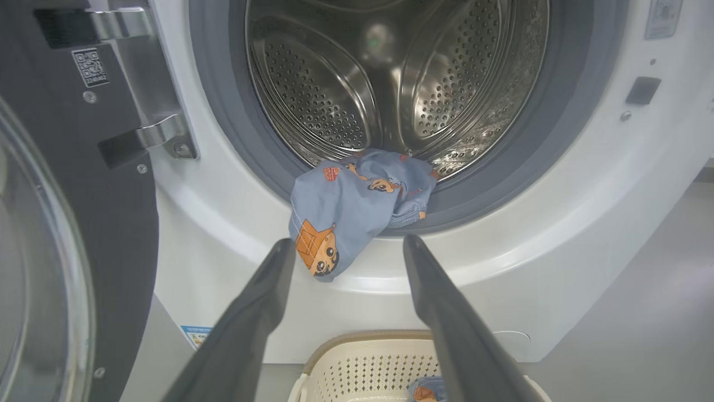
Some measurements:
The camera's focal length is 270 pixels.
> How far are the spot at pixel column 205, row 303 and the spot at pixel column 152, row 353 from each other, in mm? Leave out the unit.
247
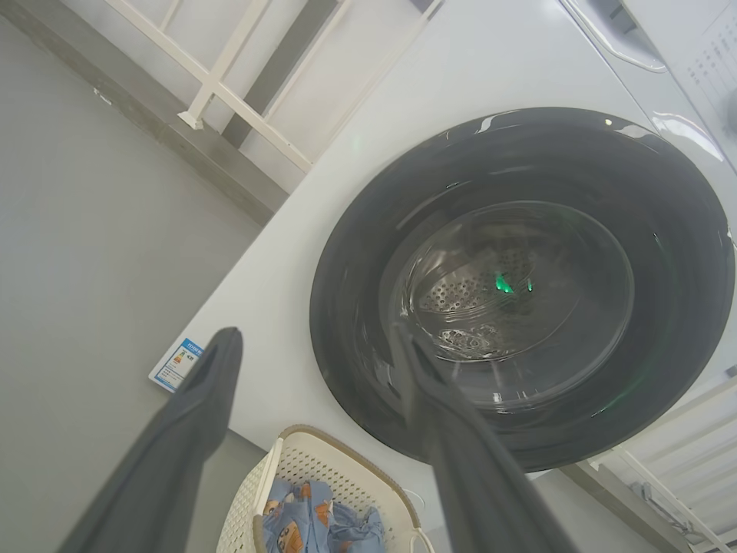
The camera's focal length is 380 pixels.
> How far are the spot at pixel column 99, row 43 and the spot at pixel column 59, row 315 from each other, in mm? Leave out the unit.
1110
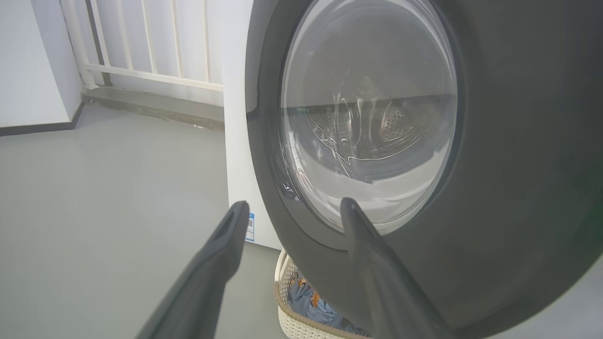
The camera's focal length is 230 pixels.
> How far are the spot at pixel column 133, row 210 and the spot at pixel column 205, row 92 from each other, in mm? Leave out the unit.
1013
